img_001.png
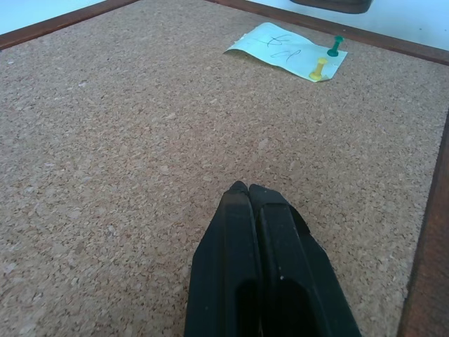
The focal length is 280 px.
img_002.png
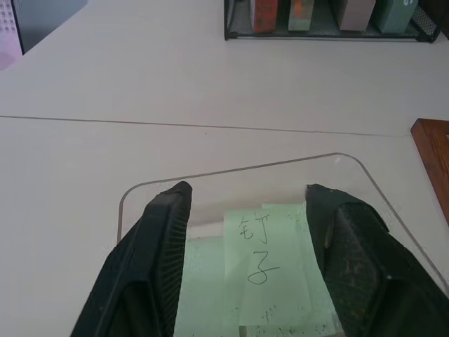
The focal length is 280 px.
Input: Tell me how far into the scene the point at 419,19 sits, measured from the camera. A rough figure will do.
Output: About 17 in
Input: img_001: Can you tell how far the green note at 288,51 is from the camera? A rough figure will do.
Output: About 8 in
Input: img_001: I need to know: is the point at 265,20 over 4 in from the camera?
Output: Yep
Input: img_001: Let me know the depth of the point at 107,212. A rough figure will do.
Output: About 4 in
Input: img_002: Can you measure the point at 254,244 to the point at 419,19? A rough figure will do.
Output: About 19 in
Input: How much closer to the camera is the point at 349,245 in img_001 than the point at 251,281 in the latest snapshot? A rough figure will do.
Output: 3 in
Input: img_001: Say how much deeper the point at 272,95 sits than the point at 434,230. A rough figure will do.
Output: About 2 in
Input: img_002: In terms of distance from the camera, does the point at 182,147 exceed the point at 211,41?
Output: Nope
